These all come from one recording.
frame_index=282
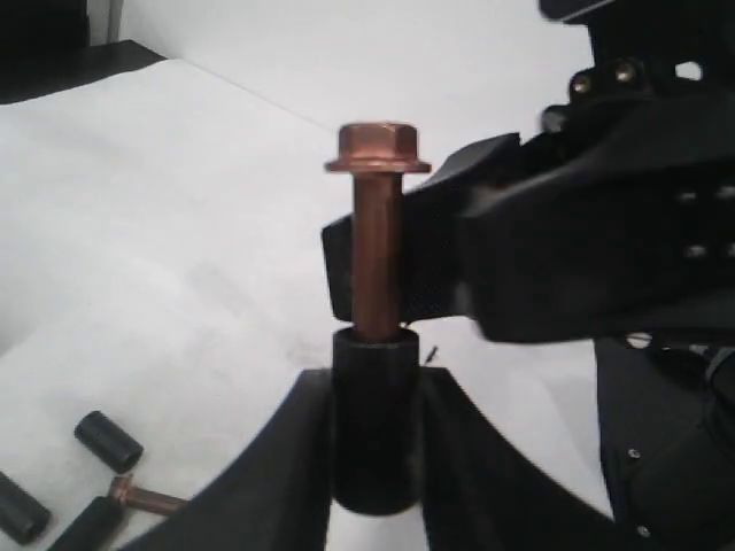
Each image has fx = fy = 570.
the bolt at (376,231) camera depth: 11 cm.
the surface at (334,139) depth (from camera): 70 cm.
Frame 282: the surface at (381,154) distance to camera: 10 cm.
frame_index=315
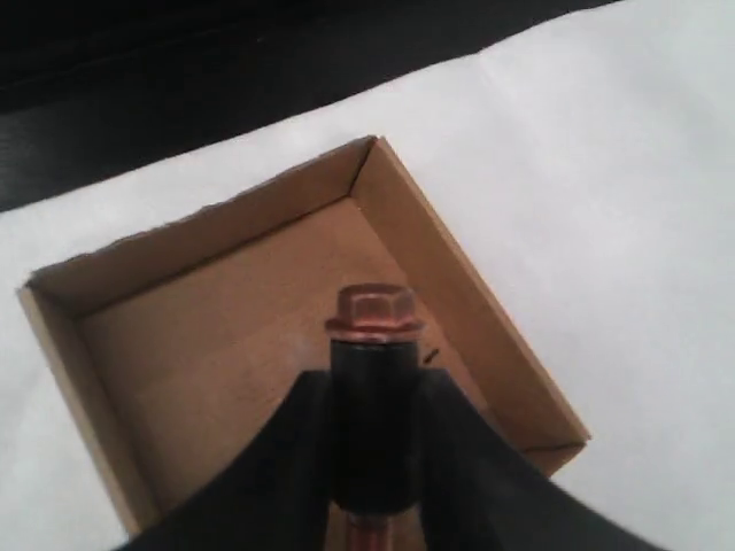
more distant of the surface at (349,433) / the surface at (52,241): The surface at (52,241).
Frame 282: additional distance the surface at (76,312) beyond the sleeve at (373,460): 28 cm.
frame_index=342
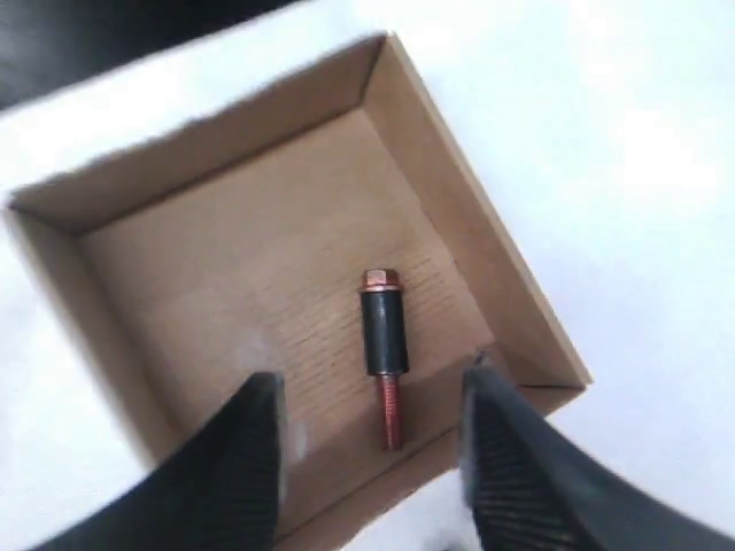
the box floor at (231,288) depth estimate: 27 cm.
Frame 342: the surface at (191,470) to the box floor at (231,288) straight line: 20 cm.
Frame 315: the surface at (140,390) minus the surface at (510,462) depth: 13 cm.
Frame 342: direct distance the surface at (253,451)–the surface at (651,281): 27 cm.
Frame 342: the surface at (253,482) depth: 9 cm.
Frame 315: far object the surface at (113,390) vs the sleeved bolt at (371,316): The surface at (113,390).
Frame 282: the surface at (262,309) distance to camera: 43 cm.
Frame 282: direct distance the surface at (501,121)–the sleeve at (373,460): 57 cm.
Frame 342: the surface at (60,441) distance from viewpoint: 25 cm.
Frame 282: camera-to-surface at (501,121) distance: 62 cm.
